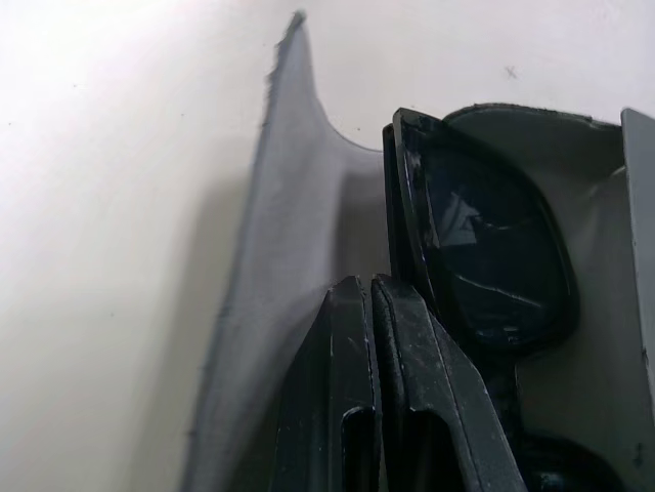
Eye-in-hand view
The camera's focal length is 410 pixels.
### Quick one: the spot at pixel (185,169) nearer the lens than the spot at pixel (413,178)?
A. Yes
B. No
B.

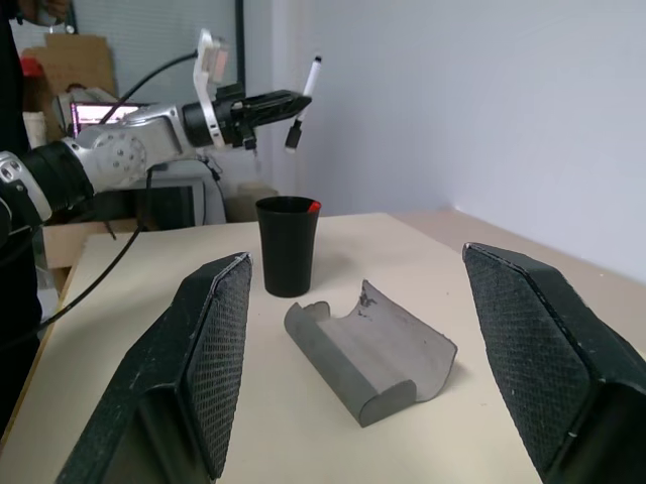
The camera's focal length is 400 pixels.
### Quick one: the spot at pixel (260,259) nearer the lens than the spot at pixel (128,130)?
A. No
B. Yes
A.

